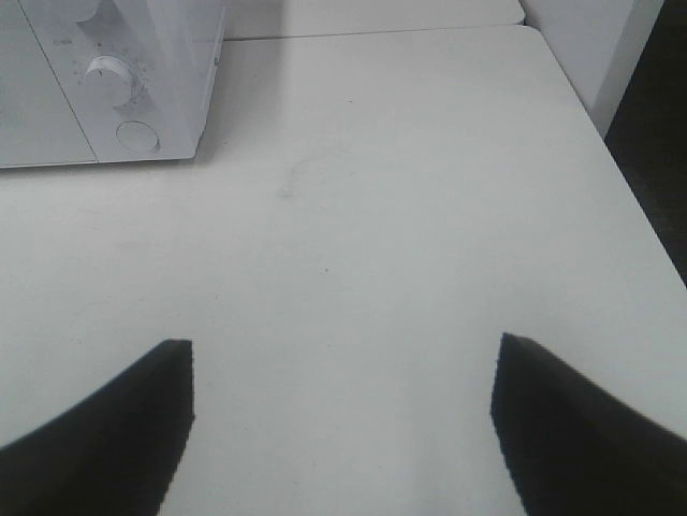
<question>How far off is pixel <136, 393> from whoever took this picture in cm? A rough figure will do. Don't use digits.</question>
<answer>nine centimetres</answer>
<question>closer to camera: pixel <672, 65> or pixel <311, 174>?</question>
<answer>pixel <311, 174></answer>
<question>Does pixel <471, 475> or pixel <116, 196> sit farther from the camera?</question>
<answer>pixel <116, 196></answer>
